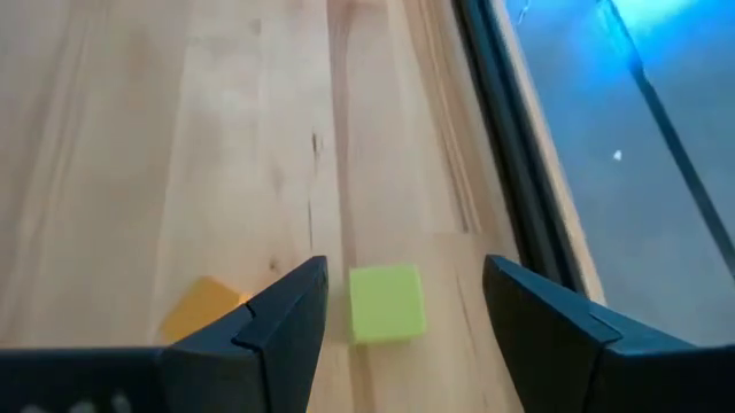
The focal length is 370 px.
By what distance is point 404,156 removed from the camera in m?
0.221

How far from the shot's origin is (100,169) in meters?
0.189

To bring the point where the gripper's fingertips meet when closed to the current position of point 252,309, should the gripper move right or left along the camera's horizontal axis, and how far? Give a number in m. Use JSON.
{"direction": "left", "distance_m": 0.034}

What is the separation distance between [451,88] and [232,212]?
16.1cm

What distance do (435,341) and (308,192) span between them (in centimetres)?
10.1

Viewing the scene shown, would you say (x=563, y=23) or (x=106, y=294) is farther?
(x=563, y=23)

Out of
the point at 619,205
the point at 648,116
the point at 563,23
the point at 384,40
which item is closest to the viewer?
the point at 384,40

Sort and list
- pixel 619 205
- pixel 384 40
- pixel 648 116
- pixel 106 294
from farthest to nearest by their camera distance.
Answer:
pixel 648 116 > pixel 619 205 > pixel 384 40 > pixel 106 294

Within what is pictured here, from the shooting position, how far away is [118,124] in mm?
200

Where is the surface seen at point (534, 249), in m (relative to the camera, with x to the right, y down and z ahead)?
(0.085, 0.022, 0.196)

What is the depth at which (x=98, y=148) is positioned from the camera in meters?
0.193

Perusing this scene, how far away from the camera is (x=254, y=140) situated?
0.210 meters

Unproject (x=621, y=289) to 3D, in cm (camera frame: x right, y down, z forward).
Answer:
(80.4, 26.5, 119.9)

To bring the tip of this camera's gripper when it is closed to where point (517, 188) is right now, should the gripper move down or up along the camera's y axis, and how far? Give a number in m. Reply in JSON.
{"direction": "up", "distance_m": 0.030}

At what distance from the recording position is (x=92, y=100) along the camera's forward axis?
0.668 ft

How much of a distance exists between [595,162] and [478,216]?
1440mm

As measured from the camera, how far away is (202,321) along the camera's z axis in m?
0.149

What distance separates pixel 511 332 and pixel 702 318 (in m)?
1.562

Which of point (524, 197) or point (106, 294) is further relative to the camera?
point (524, 197)

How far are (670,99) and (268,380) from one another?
2.116m

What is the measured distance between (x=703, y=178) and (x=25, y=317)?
197.2cm

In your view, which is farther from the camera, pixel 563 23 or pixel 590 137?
pixel 563 23

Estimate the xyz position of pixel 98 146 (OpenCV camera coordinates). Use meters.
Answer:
(-0.146, -0.033, 0.193)

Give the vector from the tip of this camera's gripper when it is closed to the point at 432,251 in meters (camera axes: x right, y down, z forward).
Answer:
(0.020, 0.005, 0.090)

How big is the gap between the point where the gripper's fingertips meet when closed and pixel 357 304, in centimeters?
5.0

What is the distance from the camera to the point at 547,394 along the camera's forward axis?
7.4 cm

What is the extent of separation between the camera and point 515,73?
24.0cm
